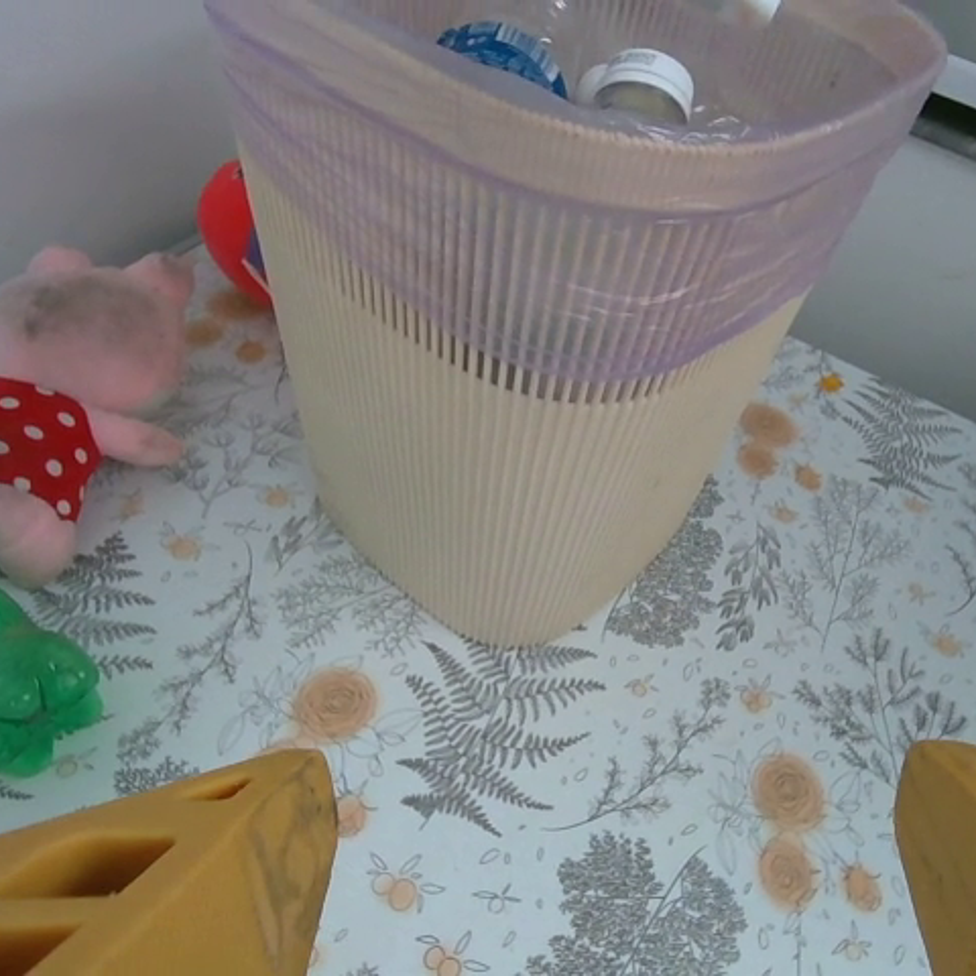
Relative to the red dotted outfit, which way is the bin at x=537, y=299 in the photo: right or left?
Right.

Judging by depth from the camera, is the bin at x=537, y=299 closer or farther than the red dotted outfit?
Closer.

